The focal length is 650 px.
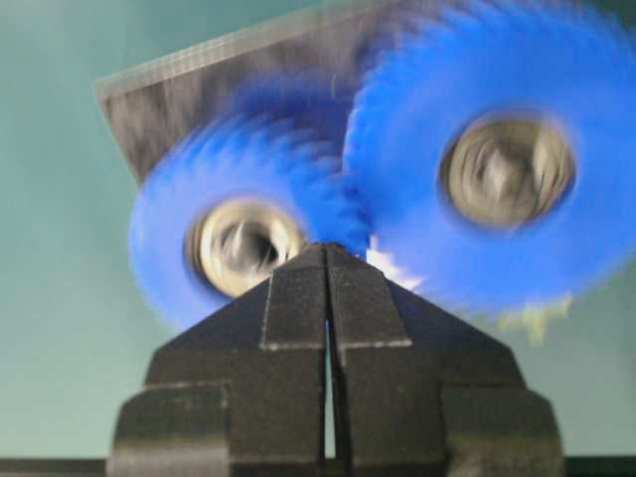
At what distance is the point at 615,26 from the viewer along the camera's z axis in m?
0.201

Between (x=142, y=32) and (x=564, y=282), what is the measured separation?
15.5cm

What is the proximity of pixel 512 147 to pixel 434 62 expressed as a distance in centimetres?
3.0

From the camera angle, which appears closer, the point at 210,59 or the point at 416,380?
the point at 416,380

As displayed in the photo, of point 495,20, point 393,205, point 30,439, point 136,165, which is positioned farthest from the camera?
point 30,439

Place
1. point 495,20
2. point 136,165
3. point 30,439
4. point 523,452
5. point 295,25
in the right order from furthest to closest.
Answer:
point 30,439 → point 136,165 → point 295,25 → point 495,20 → point 523,452

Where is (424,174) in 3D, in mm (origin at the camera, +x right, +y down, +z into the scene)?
(28, -19, 164)

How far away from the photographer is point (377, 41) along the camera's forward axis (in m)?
0.199

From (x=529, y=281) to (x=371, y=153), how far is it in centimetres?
5.5

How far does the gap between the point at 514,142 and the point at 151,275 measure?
100mm

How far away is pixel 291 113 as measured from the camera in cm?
21.1

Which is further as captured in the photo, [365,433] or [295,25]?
[295,25]

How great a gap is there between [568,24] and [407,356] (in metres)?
0.092

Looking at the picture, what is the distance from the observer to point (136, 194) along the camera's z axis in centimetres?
24.7

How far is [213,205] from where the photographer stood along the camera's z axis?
163mm

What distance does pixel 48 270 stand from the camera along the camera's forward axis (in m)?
0.267

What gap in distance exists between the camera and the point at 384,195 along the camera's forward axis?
16.7 cm

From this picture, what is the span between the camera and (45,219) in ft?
0.840

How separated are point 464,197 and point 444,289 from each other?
0.028 metres

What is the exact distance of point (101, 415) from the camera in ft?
0.992

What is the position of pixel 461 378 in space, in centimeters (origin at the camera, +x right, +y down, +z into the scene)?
(2.0, 1.8, 8.8)

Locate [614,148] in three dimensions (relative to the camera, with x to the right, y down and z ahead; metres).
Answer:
(0.073, -0.024, 0.156)

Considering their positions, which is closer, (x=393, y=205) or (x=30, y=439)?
(x=393, y=205)
